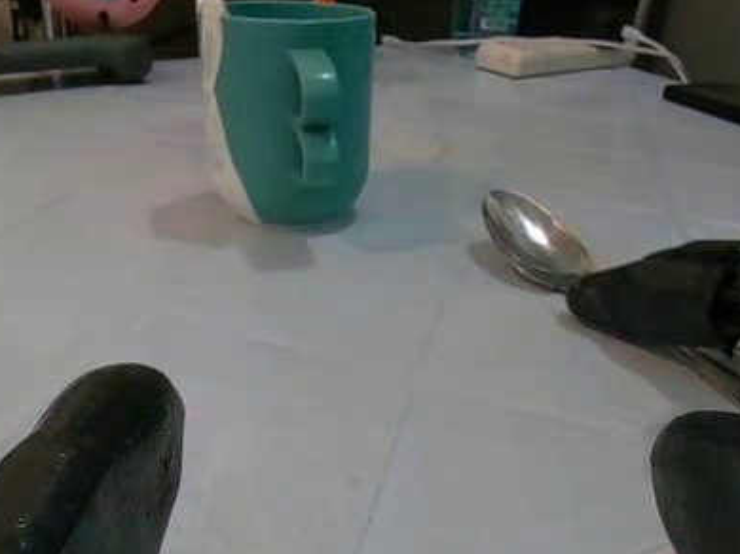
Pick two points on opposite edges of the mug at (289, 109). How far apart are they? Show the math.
True size ~ 7.5 cm
Edges: (206, 106), (371, 112)
Size in pixels = sqrt((371 - 206)**2 + (112 - 106)**2) = 165 px
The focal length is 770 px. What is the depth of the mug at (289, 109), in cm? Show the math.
Depth = focal length * true size / size in pixels = 770 * 7.5 / 165 = 35.0 cm
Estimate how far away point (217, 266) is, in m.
0.346
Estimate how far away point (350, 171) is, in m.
0.360
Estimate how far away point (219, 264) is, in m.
0.348
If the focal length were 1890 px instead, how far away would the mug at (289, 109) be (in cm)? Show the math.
Depth = focal length * true size / size in pixels = 1890 * 7.5 / 165 = 85.9 cm
